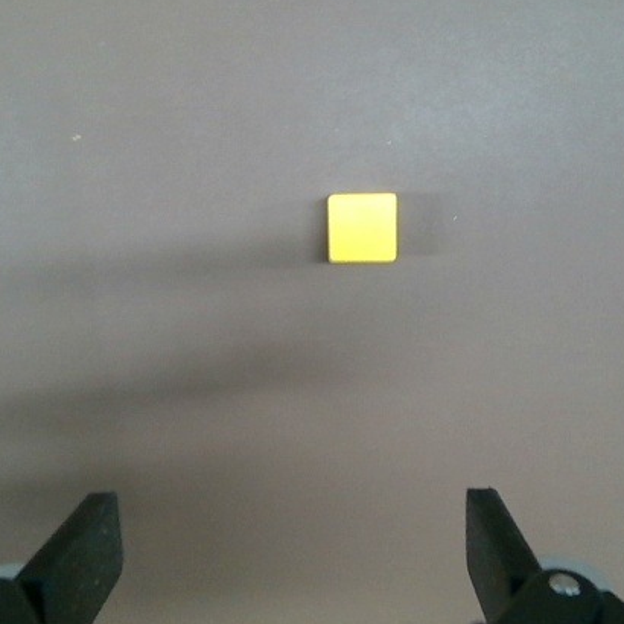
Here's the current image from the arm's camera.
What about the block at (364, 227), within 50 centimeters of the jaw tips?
Yes
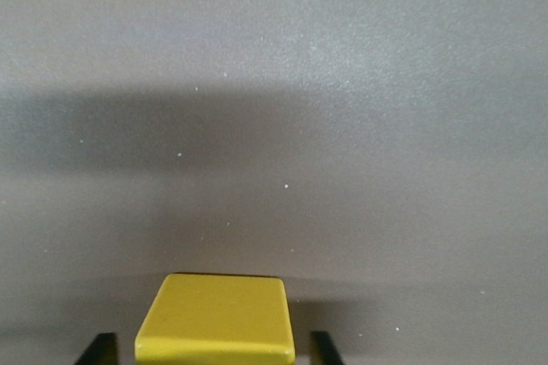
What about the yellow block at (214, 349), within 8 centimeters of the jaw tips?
Yes
